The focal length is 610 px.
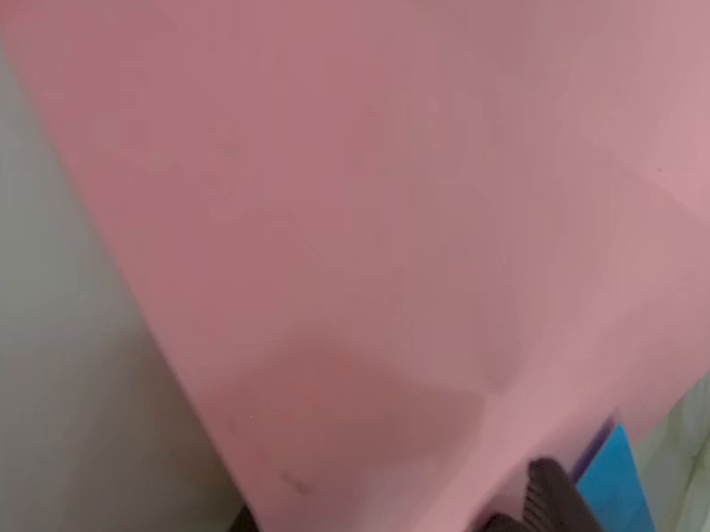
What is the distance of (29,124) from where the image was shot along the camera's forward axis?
2.40 inches

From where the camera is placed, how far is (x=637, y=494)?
191 mm

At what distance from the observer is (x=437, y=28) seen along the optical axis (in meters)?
0.077

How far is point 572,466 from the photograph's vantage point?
162 mm

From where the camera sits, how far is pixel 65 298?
70 mm

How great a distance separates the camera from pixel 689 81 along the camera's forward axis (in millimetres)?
121

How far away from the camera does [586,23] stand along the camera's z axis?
0.300 ft
